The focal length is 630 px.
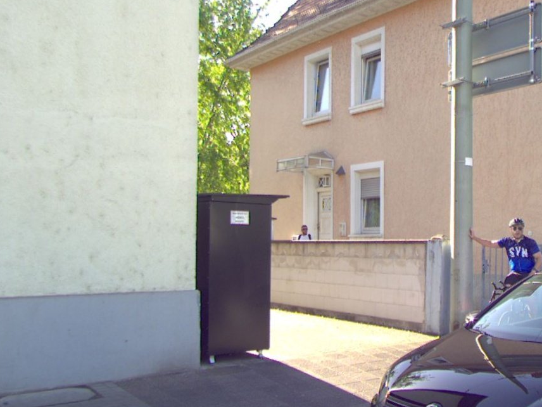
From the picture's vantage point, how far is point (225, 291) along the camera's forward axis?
7591 millimetres

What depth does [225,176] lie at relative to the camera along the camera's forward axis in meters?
28.8

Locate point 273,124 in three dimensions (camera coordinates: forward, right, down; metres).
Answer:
(20.31, 0.10, -2.39)

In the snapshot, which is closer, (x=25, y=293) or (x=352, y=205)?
(x=25, y=293)

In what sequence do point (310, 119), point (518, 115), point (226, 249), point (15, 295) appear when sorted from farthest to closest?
point (310, 119) → point (518, 115) → point (226, 249) → point (15, 295)

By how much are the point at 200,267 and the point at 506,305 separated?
13.4 ft

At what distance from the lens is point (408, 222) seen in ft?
49.2

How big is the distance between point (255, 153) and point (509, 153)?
33.2 ft

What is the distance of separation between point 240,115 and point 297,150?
1230 cm

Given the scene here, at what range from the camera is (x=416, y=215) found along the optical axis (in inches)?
582

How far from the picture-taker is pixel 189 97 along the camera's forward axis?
24.4 feet

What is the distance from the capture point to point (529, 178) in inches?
479

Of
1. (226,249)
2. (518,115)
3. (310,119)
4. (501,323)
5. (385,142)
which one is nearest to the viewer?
(501,323)

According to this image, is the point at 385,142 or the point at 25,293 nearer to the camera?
the point at 25,293

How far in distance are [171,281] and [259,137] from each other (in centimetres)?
1405

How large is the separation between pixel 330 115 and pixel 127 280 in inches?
461

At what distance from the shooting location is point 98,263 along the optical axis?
6.78m

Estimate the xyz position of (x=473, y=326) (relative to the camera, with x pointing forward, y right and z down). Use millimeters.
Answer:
(4450, 1492, 870)

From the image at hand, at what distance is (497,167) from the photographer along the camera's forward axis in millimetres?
12849

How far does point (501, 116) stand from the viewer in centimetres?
1283

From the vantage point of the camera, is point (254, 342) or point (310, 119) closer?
point (254, 342)

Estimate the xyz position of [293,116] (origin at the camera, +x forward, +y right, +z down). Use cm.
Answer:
(1941, 71, -252)

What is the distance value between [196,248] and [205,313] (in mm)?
771
